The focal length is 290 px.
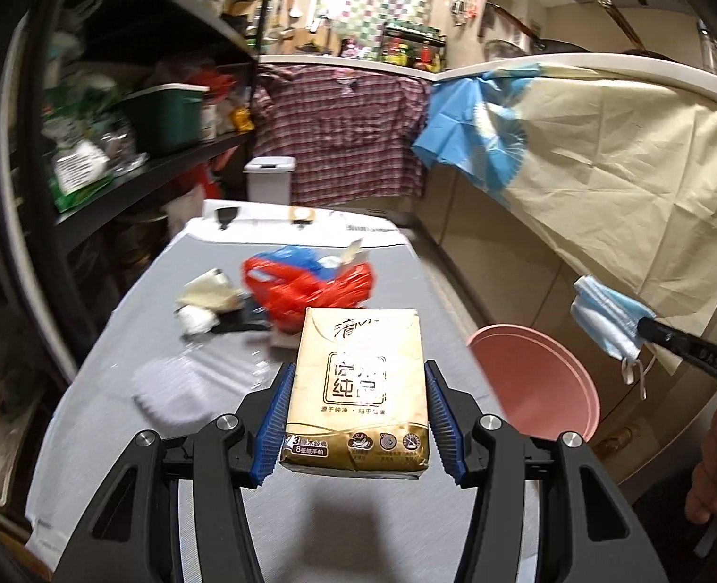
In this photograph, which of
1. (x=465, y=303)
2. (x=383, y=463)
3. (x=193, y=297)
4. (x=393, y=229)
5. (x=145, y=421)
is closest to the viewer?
(x=383, y=463)

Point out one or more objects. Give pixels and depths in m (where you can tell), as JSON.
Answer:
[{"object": "red plastic bag", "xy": [313, 287], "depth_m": 0.281}, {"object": "clear wrapper", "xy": [171, 396]}, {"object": "gold tissue pack", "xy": [358, 387], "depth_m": 0.102}, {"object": "small white lidded bin", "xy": [270, 179], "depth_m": 1.033}, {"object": "cream cloth", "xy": [610, 174]}, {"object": "pink bin", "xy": [535, 382], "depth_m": 0.448}]

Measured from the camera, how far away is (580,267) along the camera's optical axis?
0.401m

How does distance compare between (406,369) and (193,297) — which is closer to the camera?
(406,369)

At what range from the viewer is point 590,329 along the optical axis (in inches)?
8.07

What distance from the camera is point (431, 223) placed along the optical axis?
3.984 feet

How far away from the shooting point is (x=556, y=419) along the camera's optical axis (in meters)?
0.382

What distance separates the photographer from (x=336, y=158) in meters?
1.222

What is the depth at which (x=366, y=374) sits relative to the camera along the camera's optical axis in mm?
106

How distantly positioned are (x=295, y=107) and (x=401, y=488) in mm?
1328

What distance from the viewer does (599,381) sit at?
381 millimetres

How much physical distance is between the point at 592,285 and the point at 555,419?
1.037ft

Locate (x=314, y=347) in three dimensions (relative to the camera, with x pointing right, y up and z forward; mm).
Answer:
(-18, -23, 115)

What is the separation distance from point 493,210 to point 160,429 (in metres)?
0.883

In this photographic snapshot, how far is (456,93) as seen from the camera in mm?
824

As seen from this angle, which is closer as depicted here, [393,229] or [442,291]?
[393,229]

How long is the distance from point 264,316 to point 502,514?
32.9cm

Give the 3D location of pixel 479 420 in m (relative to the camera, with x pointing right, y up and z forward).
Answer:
(0.036, -0.038, 0.074)
